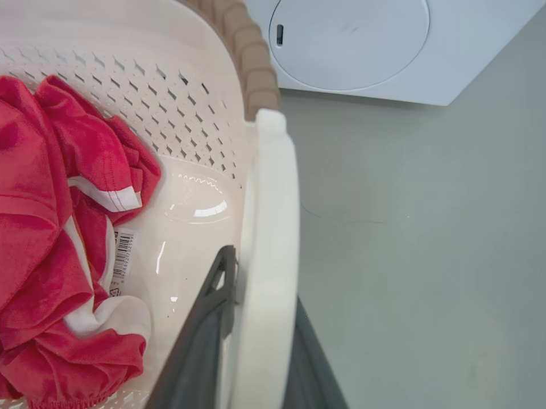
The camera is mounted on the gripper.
- What is the distance between the camera and pixel (158, 317)?
A. 318 mm B. 530 mm C. 115 mm D. 191 mm
- D. 191 mm
- How far does the camera sit from pixel (397, 311)?
A. 120 mm B. 327 mm C. 73 mm D. 199 mm
- D. 199 mm
- What's the camera depth reading for pixel (484, 373)?
A. 341 mm B. 191 mm
- B. 191 mm
- Report the depth value at pixel (459, 361).
A. 878 mm B. 319 mm C. 529 mm D. 192 mm
- D. 192 mm
- What's the distance between pixel (384, 103) and pixel (459, 361)?
A. 186 mm B. 88 mm C. 128 mm
- A. 186 mm
- Is the camera more than 400 mm away from pixel (384, 103)?
A. No B. Yes
- A. No
- Taking depth into account, what's the distance between pixel (484, 373) and pixel (158, 41)?
A. 578 mm B. 266 mm
- B. 266 mm
